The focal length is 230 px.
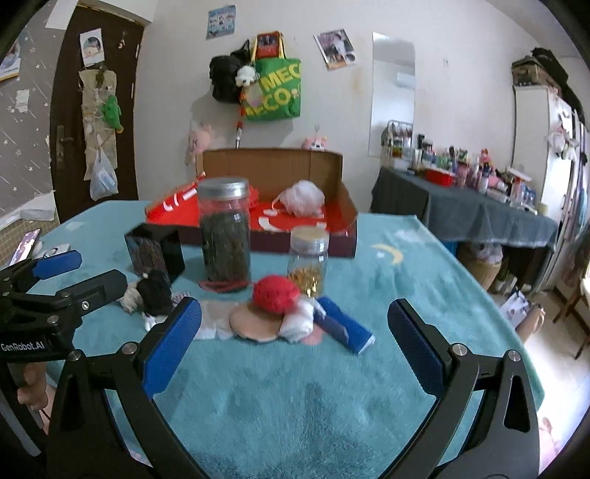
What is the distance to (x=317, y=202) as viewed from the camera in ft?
1.583

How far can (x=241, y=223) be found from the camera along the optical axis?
0.234 m

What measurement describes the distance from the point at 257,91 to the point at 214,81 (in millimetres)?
276

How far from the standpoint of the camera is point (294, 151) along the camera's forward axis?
520 millimetres

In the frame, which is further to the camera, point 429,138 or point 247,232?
point 429,138

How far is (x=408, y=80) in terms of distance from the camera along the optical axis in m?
1.066

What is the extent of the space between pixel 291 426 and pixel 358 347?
0.092 m

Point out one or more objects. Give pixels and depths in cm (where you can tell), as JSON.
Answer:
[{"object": "cluttered side table", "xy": [464, 206], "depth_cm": 71.7}, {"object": "white mesh pouf", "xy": [302, 197]}, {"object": "blue roll", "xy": [343, 327], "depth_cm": 19.5}, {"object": "red floor", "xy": [330, 212], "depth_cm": 50.7}, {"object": "tall dark-filled jar", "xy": [224, 228], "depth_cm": 22.3}]

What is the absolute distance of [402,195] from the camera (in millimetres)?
968

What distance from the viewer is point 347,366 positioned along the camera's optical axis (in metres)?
0.168

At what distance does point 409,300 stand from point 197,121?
61.64 inches

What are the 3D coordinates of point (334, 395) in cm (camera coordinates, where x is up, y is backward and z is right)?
(-12.4, -14.2, 3.2)

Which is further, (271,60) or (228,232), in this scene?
(271,60)

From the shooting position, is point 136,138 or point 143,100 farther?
point 136,138

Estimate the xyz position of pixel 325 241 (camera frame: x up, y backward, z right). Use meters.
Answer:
(-0.007, -0.227, 0.032)

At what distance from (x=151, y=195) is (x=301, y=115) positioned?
4.254 feet

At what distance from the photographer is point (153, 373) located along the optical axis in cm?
5.7

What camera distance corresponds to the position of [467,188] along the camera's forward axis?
1011 mm
